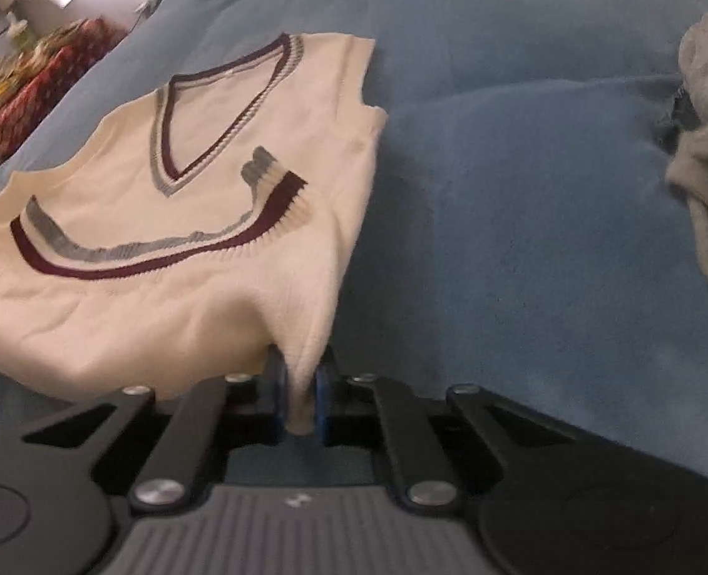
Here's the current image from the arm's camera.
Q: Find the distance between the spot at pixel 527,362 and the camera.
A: 0.183 m.
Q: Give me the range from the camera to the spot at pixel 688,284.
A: 0.172 m.
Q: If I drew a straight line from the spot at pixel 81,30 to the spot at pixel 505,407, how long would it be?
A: 2.053 m.
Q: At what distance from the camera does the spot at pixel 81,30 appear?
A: 1.452 m.
